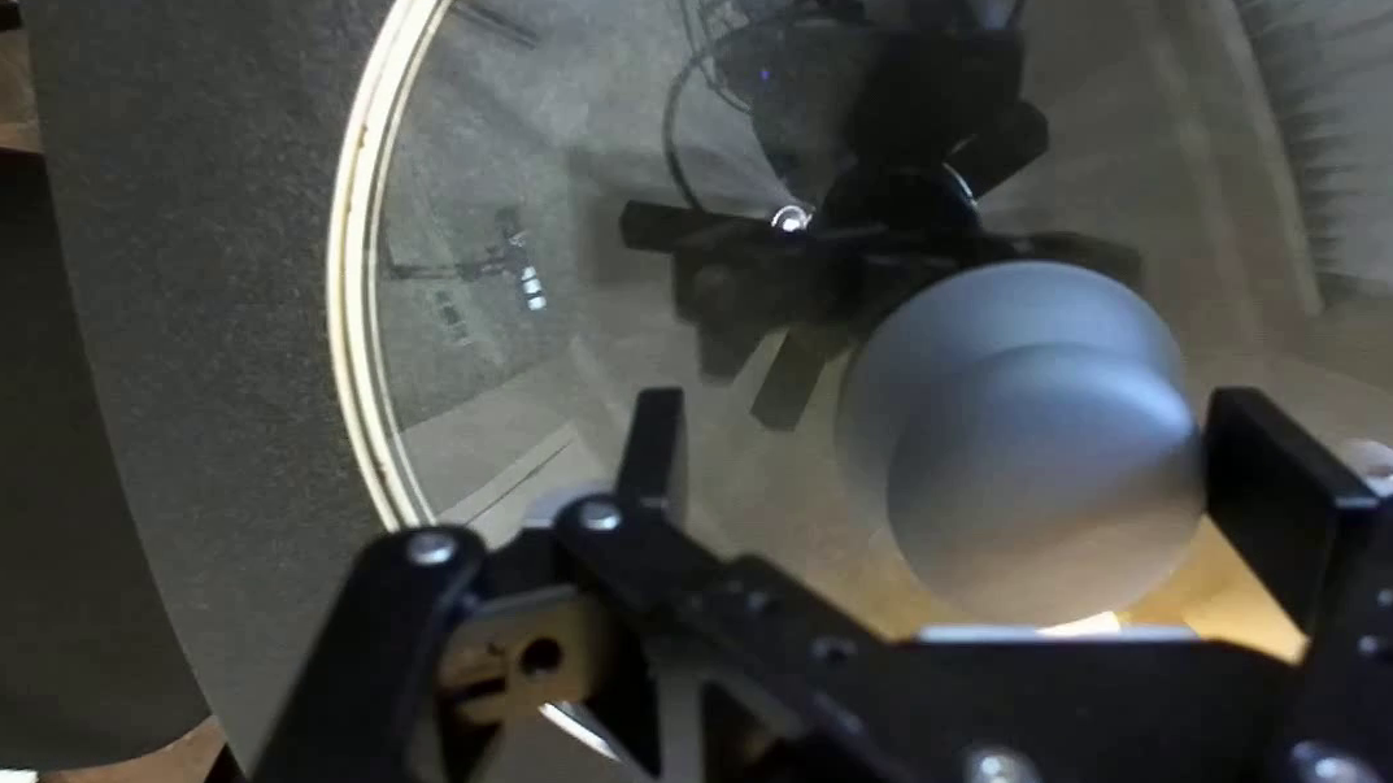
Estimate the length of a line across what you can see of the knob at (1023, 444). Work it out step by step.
True span ≈ 5.5 cm
Edges: (862, 486), (1187, 402)
Span in the image = √((1187 − 862)² + (486 − 402)²) = 336 px
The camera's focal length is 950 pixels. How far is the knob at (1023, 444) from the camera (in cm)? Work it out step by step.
Distance = focal length × true span ÷ span in the image = 950 × 5.5 ÷ 336 = 15.6 cm
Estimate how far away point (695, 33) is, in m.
0.186
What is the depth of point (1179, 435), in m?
0.151
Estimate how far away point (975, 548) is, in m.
0.157
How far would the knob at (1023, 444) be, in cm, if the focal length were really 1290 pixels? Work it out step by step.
Distance = focal length × true span ÷ span in the image = 1290 × 5.5 ÷ 336 = 21.1 cm
